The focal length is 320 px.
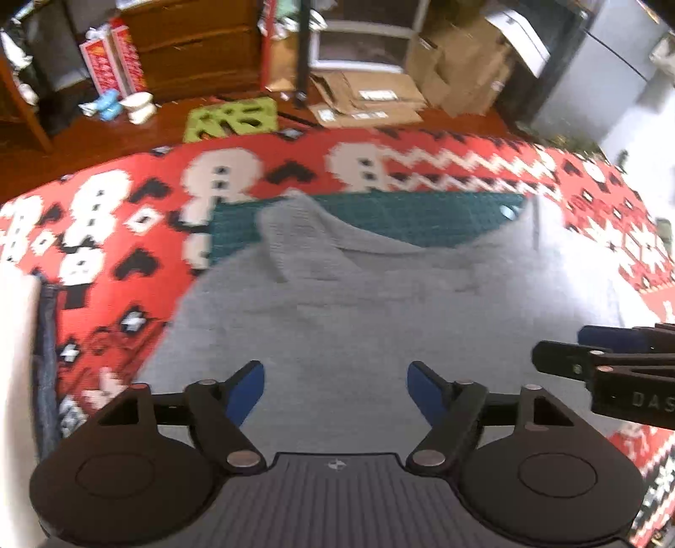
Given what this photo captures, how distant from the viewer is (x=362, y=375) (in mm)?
189

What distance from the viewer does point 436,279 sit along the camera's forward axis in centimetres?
21.4

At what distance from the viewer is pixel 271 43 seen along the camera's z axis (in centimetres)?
79.2

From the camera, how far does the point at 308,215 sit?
213 millimetres

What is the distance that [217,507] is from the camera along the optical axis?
0.044 meters

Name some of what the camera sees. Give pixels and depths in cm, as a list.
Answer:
- black stand pole [302,51]: 77.6 cm
- grey knit garment [380,304]: 20.4 cm
- green cutting mat [405,215]: 24.8 cm

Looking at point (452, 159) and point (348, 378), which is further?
point (452, 159)

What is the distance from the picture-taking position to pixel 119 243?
215mm

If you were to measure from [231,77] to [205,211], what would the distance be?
3.526 feet

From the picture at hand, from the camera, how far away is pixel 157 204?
0.232 meters

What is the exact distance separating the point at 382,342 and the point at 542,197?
0.223m

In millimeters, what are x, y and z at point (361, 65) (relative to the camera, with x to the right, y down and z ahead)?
(103, -1002, 1108)

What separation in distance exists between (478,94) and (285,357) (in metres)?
1.292

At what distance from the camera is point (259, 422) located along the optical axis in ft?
0.568

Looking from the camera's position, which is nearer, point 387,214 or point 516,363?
point 516,363

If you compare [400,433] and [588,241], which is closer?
[400,433]

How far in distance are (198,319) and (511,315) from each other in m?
0.223

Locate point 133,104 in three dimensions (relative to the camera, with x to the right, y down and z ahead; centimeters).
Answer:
(-80.2, -74.6, 87.1)
